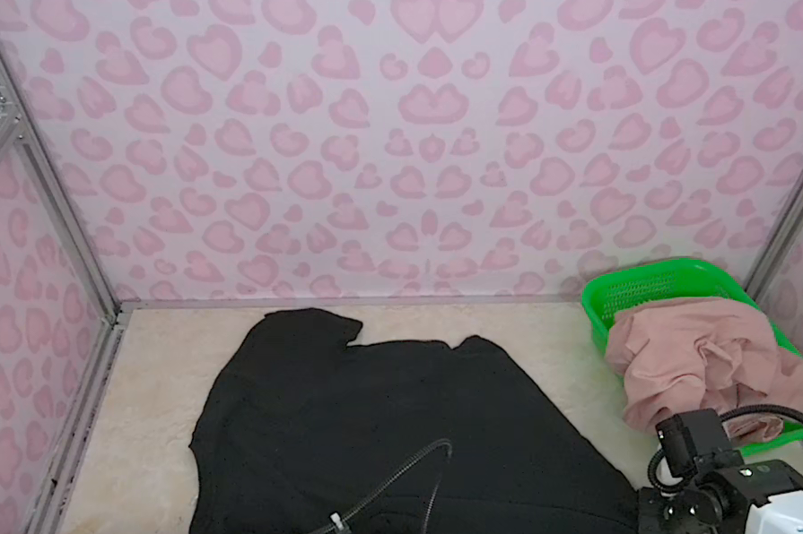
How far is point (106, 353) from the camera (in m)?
1.196
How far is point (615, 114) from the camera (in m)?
0.994
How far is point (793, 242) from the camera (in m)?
1.128
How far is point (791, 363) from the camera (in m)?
1.001
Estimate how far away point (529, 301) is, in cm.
124.9
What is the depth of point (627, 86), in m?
0.963
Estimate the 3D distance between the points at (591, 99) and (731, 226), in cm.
36.8
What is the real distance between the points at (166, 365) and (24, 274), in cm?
25.7
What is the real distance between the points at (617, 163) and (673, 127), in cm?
9.3
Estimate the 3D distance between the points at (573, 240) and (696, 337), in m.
0.328
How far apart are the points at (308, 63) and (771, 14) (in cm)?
62.1
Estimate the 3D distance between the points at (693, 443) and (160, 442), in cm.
76.7
